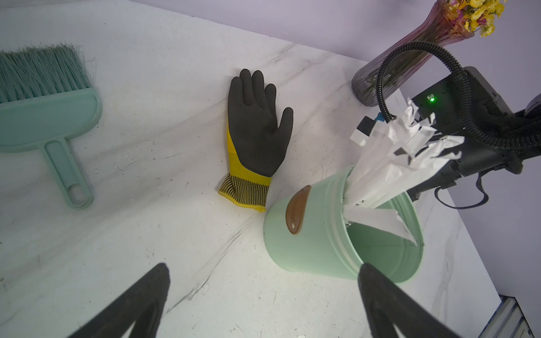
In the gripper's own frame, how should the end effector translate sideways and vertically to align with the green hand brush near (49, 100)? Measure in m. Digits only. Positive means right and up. -0.248, 0.054
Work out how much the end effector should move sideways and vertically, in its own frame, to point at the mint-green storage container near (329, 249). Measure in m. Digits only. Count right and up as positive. 0.057, -0.050
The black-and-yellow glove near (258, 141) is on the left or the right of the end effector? left
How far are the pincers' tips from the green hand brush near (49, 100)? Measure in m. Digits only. 0.302
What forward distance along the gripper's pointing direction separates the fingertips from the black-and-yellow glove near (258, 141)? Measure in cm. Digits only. 23.4
